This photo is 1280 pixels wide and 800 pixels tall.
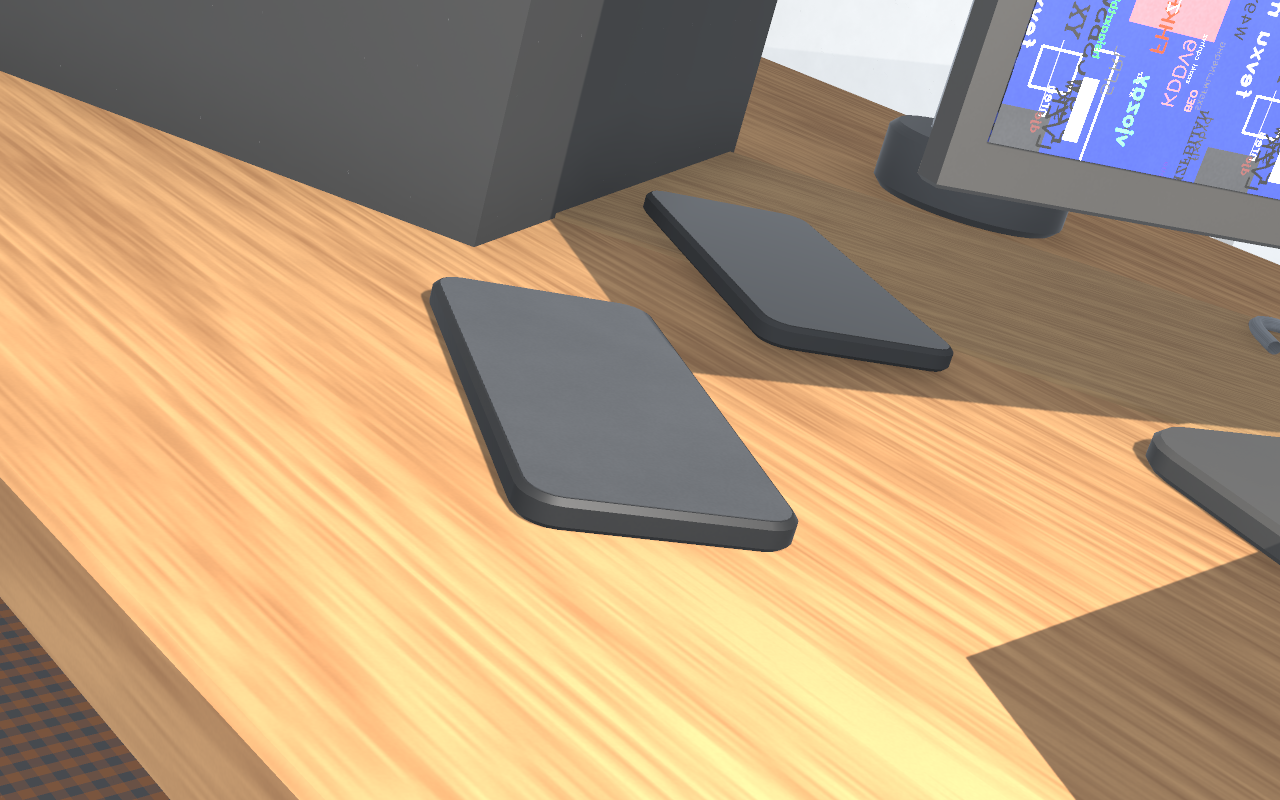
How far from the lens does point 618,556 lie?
1.123ft

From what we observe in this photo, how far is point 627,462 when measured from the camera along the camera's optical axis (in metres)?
0.37

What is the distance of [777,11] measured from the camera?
153.54 inches

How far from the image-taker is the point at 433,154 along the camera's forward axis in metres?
0.53

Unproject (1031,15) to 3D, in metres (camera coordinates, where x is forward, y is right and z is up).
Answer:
(0.322, 0.081, 0.080)

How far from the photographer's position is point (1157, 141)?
1.141 ft

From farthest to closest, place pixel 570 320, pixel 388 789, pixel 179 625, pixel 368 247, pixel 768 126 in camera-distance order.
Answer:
1. pixel 768 126
2. pixel 368 247
3. pixel 570 320
4. pixel 179 625
5. pixel 388 789

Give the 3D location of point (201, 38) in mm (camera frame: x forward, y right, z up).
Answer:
(546, -154, 127)

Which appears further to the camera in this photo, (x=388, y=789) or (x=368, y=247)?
(x=368, y=247)

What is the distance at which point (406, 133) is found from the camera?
1.729 ft

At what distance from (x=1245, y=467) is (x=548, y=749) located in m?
0.31

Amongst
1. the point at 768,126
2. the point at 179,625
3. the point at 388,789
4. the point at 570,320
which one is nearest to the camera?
the point at 388,789

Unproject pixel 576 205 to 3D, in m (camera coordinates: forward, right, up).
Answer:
(0.609, -0.025, 0.076)

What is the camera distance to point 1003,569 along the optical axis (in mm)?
391

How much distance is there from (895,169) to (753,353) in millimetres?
331

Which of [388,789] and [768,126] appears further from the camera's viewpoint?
[768,126]

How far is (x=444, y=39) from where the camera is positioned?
51.3 centimetres

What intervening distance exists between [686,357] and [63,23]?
27.0cm

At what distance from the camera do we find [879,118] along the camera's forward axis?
41.05 inches

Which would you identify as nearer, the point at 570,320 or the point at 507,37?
the point at 570,320

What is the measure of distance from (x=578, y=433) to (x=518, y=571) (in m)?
0.06

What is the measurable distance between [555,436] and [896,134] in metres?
0.48

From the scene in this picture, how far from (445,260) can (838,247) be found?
0.698 ft
